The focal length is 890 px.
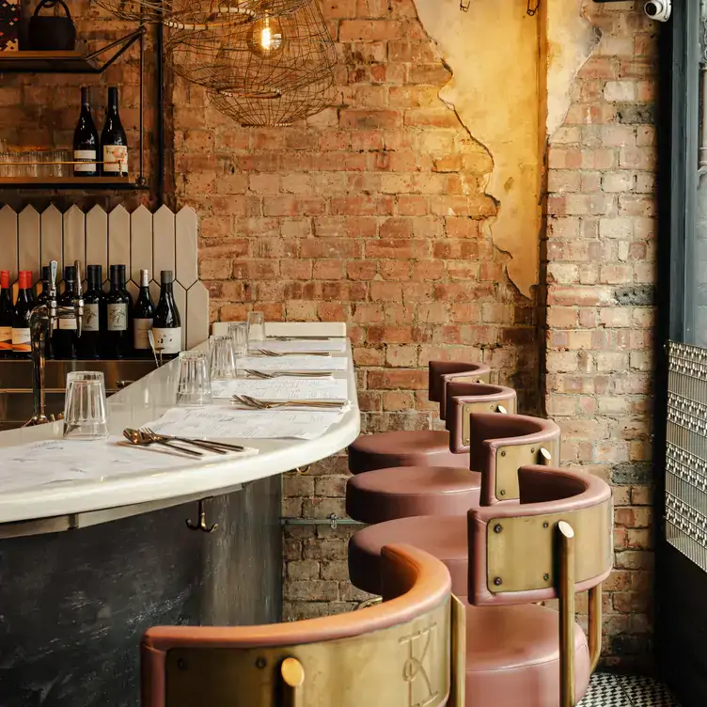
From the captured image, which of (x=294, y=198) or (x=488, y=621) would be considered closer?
(x=488, y=621)

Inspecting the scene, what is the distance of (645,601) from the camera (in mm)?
3549

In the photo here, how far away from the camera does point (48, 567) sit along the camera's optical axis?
127cm

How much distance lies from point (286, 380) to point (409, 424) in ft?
4.86

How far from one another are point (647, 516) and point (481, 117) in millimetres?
1750

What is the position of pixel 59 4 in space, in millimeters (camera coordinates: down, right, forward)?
(-1458, -1226, 3734)

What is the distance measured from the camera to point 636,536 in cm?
353

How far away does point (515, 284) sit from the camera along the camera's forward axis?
3752 mm

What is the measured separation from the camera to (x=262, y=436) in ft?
5.01

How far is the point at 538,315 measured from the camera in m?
3.71

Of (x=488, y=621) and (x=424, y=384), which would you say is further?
(x=424, y=384)

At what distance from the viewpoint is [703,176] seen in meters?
3.15

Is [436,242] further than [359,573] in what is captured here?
Yes

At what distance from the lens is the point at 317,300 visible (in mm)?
3746

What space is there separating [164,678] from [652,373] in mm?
2972

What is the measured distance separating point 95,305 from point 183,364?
188cm

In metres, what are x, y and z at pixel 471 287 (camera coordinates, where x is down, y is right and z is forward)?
(-0.28, 0.49, 3.75)

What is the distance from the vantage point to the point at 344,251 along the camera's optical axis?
3732 mm

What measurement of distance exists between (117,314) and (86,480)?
2577 mm

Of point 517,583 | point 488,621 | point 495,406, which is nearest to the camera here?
point 517,583

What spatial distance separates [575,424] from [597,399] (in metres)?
0.13

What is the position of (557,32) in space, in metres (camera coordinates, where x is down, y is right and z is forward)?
(-1.23, 0.78, 3.44)

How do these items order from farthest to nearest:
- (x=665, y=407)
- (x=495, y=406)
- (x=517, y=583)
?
(x=665, y=407)
(x=495, y=406)
(x=517, y=583)
